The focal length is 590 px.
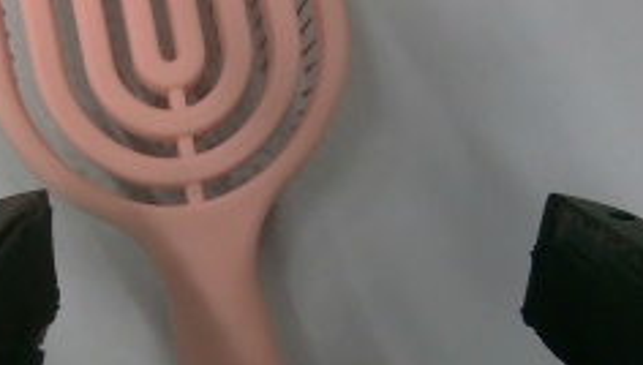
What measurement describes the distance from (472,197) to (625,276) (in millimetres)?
82

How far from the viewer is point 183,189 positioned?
0.398ft

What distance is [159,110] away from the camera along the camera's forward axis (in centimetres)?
11.7

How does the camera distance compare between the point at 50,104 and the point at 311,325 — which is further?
the point at 311,325

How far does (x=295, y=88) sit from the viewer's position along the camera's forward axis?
0.125 m

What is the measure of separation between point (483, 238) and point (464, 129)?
0.029 meters

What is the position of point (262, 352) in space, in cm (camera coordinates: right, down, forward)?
(-1.2, 3.5, 12.1)

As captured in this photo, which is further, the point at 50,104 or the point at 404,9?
the point at 404,9

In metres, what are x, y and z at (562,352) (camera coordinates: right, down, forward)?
(0.035, 0.025, 0.093)

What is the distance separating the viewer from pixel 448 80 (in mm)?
165

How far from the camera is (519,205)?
0.547 feet

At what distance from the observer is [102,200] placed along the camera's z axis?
0.379ft

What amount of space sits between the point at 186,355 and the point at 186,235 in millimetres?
25

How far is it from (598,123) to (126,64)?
0.128m

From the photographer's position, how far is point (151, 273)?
14.1cm

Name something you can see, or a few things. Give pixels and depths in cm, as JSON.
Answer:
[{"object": "pink hairbrush", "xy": [164, 72], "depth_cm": 11.6}]

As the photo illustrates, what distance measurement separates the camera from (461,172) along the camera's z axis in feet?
0.537

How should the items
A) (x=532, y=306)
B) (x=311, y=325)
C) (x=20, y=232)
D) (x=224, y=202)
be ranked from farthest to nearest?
(x=311, y=325), (x=224, y=202), (x=532, y=306), (x=20, y=232)
